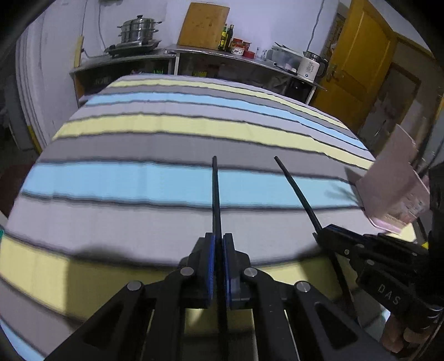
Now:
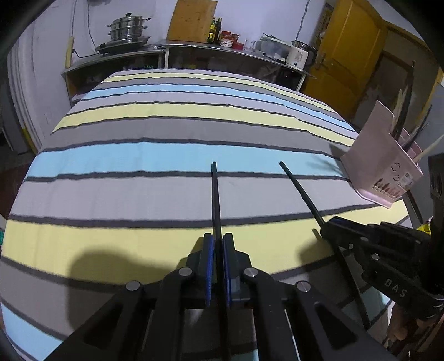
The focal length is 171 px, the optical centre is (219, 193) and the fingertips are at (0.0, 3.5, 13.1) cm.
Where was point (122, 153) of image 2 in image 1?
[124, 176]
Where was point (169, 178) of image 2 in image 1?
[176, 211]
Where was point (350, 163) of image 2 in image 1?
[365, 189]
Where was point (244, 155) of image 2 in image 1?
[261, 184]
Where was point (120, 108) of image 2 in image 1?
[124, 118]
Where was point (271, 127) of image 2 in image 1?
[288, 150]
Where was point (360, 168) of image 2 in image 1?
[375, 194]
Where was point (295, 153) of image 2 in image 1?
[313, 181]
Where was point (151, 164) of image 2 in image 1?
[156, 192]
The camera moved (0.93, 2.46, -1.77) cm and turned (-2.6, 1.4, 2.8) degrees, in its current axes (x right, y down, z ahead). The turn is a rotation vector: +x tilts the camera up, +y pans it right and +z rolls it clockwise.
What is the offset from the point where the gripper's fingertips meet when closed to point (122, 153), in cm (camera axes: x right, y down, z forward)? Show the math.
Match in image 1: (124, 176)
Lens distortion: too large to triangulate
Depth by eye ≈ 15.9 cm
Right of the camera ≈ -10.5 cm
Down from the camera ≈ -4.3 cm
Offset = (right, down, depth) − fingertips = (-10.5, -4.3, 15.9) − (0.0, 3.5, 13.1) = (-10.5, -7.8, 2.8) cm
If I closed now, would that point be between the fingertips? no
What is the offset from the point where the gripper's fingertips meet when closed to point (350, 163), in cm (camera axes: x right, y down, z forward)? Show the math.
Match in image 1: (365, 189)
Lens distortion: too large to triangulate
Depth by eye ≈ 23.0 cm
Right of the camera ≈ 22.8 cm
Down from the camera ≈ -5.3 cm
Offset = (right, down, depth) − fingertips = (22.8, -5.3, 23.0) − (0.0, 3.5, 13.1) = (22.8, -8.8, 9.9) cm
If I closed now, would that point be between the fingertips? no
